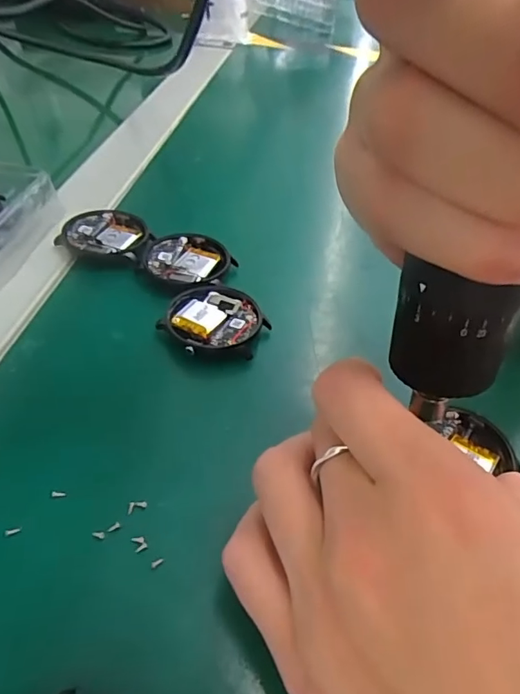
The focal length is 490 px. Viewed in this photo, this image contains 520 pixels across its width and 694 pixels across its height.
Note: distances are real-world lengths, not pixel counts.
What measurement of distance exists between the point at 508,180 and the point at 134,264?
0.208 meters

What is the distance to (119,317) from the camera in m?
0.250

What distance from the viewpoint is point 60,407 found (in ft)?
0.670

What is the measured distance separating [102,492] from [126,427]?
32mm

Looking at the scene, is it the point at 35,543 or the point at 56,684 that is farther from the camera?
the point at 35,543

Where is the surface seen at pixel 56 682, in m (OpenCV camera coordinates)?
(-0.056, 0.093, 0.132)

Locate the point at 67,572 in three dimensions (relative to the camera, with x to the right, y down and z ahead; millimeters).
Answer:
(-62, 73, 156)

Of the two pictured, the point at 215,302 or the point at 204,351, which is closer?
the point at 204,351

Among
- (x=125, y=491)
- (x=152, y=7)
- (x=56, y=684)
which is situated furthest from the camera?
(x=152, y=7)

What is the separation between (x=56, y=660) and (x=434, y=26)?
0.580ft

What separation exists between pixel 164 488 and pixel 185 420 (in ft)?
0.114

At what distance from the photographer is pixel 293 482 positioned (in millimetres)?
133

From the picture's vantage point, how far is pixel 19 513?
0.168 metres

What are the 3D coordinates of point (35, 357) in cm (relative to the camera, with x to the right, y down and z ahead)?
(-10.0, 0.6, 22.4)

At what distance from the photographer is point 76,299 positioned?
0.841 ft

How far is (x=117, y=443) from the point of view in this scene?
7.69 inches

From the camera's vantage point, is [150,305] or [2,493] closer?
[2,493]

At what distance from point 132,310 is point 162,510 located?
0.372 feet

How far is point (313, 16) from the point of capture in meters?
0.650

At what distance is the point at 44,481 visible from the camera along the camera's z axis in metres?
0.179

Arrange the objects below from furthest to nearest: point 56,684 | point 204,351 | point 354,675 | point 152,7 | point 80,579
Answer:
point 152,7
point 204,351
point 80,579
point 56,684
point 354,675

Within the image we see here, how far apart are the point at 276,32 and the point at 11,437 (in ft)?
2.182

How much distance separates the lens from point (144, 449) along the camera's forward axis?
194 mm
